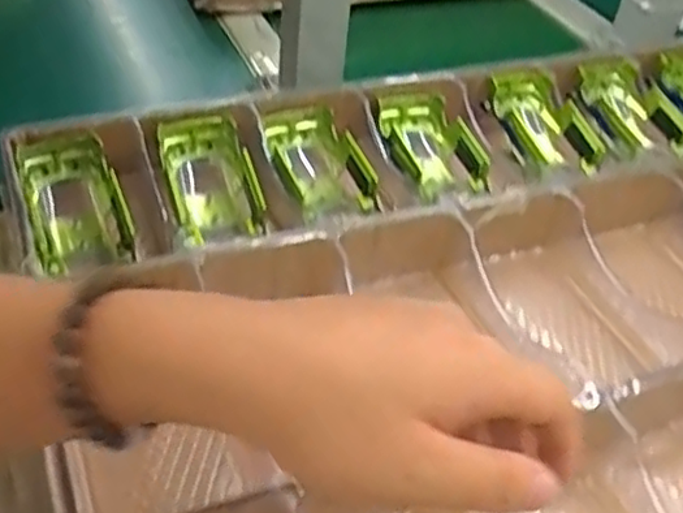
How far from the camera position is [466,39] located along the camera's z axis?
88.2 cm

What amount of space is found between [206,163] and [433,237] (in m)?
0.17

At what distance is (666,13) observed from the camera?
2.369 feet

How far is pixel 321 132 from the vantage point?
57.5 cm

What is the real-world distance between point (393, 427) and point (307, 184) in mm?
344

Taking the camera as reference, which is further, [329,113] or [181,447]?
[329,113]

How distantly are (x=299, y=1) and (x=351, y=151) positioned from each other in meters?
0.12

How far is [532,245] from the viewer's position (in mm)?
529

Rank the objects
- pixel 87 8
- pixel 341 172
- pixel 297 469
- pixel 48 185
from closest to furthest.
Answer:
1. pixel 297 469
2. pixel 48 185
3. pixel 341 172
4. pixel 87 8

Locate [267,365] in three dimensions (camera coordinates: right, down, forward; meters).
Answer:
(-0.022, 0.032, 0.236)

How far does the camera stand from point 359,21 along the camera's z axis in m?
0.82

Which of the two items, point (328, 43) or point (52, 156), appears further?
point (328, 43)

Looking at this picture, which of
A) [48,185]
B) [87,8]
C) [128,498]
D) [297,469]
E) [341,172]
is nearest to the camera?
[297,469]

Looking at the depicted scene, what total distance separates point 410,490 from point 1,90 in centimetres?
72.6

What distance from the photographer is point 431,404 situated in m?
0.24

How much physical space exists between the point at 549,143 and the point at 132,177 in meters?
0.31

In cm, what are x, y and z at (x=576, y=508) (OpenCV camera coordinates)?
(11.1, 11.9, 38.1)

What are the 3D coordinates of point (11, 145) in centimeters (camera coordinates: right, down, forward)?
(-19.9, -6.7, 48.1)

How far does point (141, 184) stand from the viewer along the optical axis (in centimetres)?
54.0

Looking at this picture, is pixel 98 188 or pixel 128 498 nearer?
pixel 128 498

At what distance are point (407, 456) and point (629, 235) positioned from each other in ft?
1.21

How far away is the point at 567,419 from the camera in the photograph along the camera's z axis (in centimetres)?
27.1

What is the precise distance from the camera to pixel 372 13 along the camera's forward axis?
0.82 meters
